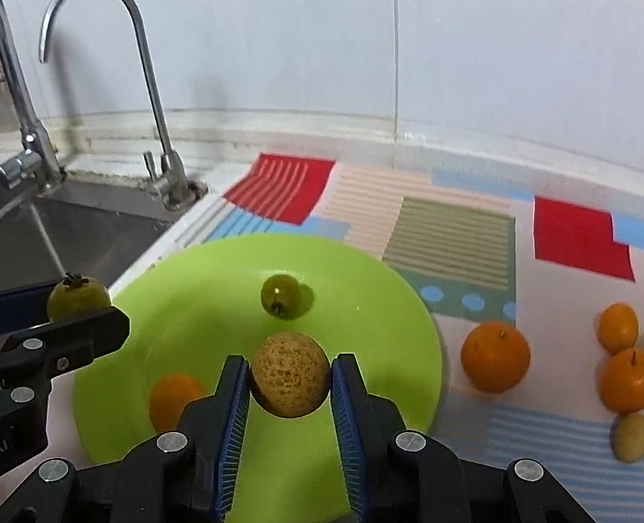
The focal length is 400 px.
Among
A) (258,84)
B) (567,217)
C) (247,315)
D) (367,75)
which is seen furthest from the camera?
(258,84)

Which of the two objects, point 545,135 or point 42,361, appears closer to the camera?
point 42,361

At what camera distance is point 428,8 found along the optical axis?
0.980 ft

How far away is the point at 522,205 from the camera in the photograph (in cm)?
34.4

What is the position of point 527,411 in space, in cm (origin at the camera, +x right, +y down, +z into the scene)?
(12.2, 8.7, 20.1)

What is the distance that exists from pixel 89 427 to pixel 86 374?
0.129 ft

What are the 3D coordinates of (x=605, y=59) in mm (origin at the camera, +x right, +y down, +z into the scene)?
(262, -180, 260)

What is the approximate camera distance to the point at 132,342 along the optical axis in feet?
0.775

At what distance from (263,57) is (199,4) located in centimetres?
9.9

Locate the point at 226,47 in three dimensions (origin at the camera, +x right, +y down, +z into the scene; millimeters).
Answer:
(-102, -238, 388)

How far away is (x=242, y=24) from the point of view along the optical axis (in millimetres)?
366

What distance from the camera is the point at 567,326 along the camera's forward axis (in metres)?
0.246

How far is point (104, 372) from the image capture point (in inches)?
8.38

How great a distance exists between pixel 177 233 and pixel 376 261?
0.617 feet

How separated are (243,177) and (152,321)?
0.680ft

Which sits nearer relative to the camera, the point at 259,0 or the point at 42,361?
the point at 42,361

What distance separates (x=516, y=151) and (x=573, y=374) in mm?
227

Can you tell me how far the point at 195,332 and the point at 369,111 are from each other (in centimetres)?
27.6

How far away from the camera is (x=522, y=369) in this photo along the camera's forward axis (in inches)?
7.87

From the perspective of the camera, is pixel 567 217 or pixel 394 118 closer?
pixel 567 217

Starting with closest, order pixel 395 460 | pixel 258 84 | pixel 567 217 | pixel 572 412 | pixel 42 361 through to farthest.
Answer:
1. pixel 395 460
2. pixel 42 361
3. pixel 572 412
4. pixel 567 217
5. pixel 258 84

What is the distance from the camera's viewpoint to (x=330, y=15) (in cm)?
33.3

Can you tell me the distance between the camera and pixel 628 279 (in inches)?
10.91
